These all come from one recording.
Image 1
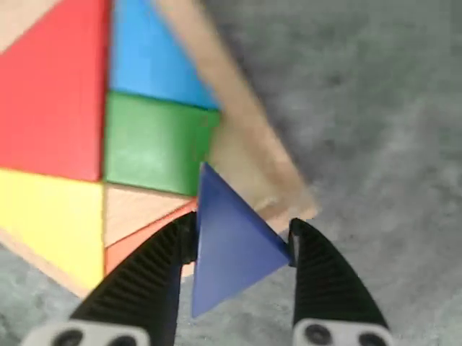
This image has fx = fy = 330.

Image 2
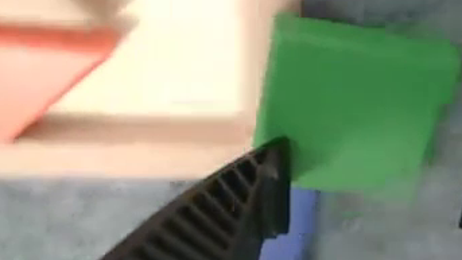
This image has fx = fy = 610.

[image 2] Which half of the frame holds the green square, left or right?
Right
